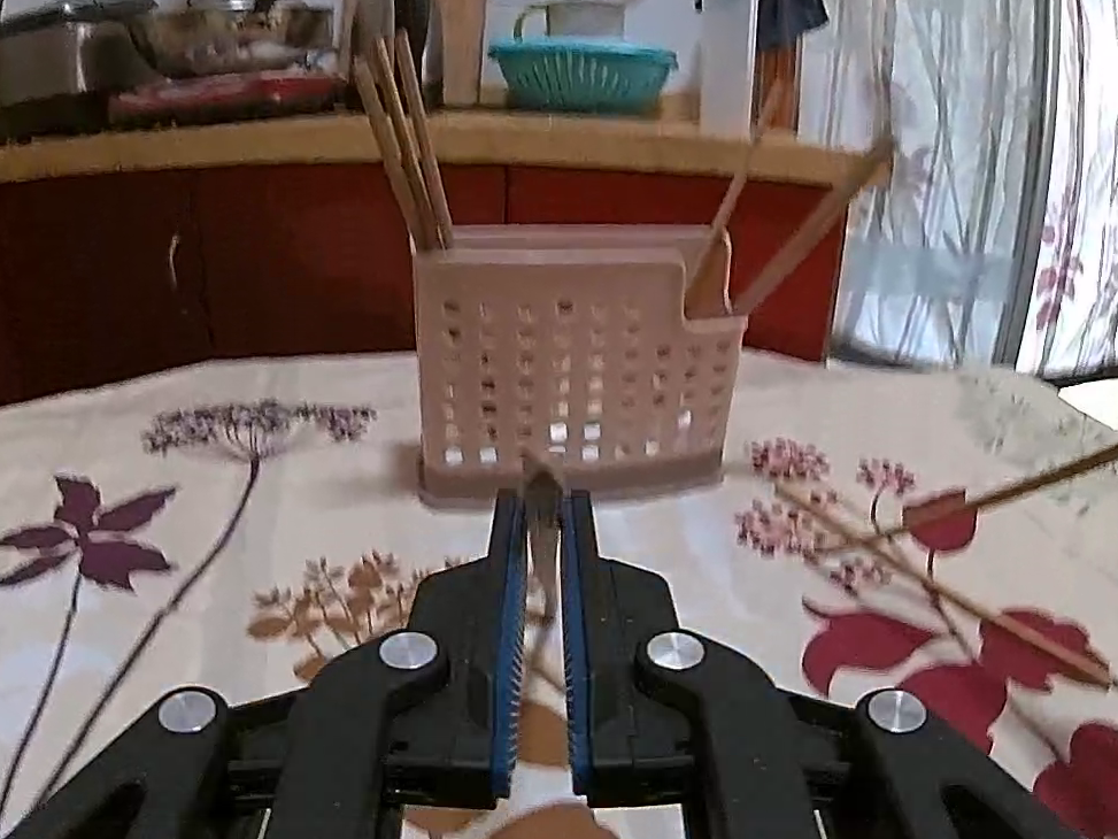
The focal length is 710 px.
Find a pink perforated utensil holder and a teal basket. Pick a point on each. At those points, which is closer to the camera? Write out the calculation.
Pink perforated utensil holder: at (560, 346), depth ~ 36.3 cm
Teal basket: at (573, 76), depth ~ 96.7 cm
Compare the depths: 36.3 < 96.7
Closer: pink perforated utensil holder
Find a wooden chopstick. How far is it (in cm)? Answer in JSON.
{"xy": [829, 517], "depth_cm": 38.4}
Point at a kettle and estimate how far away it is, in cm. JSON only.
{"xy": [394, 4], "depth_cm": 92.0}
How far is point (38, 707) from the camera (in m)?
0.210
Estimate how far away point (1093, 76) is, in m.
1.242
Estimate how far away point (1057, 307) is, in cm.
142.7
